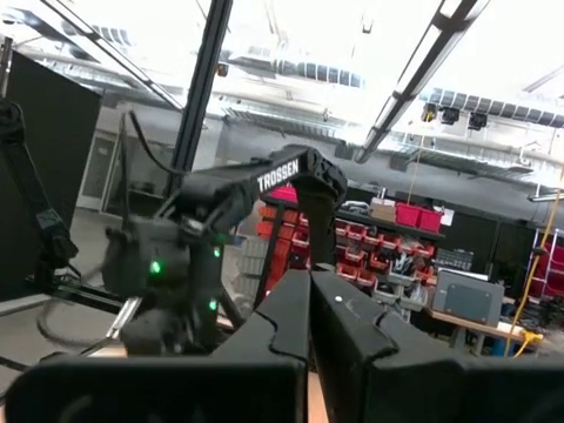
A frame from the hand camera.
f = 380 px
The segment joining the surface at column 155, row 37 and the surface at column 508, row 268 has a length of 4.07 m.
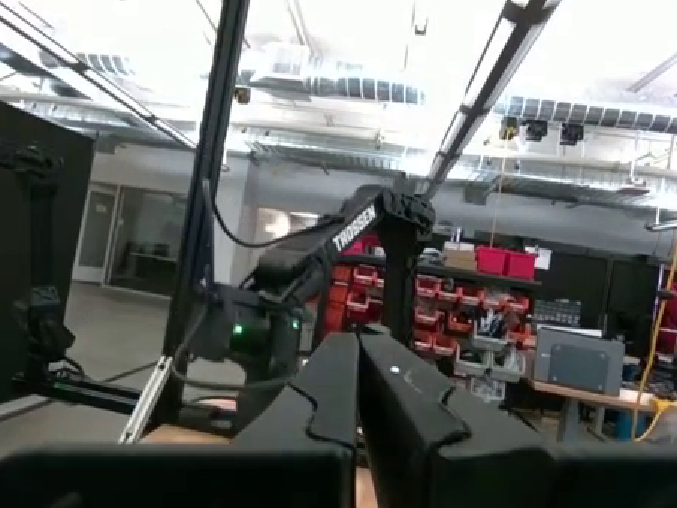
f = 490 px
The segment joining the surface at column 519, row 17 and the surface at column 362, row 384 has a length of 2.31 m.
